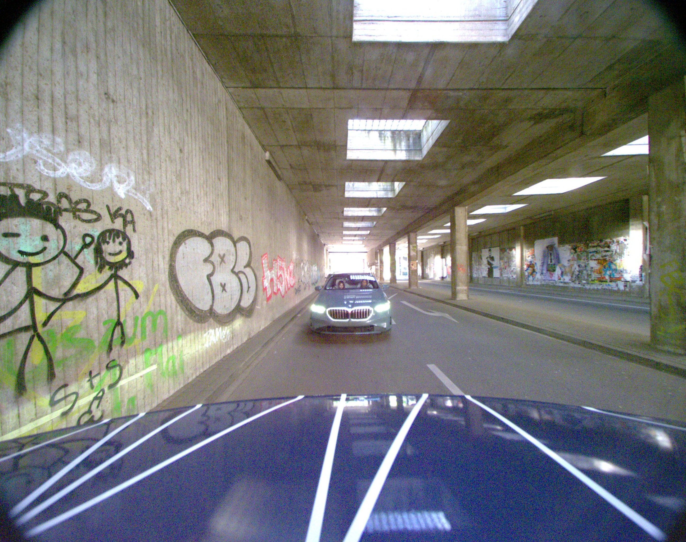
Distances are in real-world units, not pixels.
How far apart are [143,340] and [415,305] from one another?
10001 millimetres

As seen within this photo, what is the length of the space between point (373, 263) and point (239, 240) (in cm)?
3372

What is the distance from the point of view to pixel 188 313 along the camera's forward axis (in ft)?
10.9

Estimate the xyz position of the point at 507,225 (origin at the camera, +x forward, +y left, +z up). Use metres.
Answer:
(19.00, -12.88, 3.78)

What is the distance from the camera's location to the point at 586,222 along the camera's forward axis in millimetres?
13114

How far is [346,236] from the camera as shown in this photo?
23275mm

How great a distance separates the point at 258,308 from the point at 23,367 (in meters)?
4.45

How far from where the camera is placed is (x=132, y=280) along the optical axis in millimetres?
2447

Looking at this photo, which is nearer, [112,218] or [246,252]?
[112,218]

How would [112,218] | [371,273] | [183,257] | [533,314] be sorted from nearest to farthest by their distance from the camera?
[112,218] < [183,257] < [533,314] < [371,273]

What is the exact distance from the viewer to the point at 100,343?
2.10m

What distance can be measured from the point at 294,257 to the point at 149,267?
8.24m

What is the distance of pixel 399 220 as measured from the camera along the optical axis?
51.4 ft

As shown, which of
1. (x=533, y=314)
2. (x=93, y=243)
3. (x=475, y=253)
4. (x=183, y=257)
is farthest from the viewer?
(x=475, y=253)

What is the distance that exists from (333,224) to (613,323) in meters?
14.0

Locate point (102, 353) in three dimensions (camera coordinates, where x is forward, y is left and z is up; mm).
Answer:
(2126, 2134, -707)

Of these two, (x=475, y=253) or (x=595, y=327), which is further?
(x=475, y=253)

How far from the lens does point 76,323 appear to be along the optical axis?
1.94 metres

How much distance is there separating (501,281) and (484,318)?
15740mm

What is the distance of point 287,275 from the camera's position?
30.9 ft

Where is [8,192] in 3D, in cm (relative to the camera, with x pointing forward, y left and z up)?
(156, 217, 52)

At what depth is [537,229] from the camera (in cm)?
1641
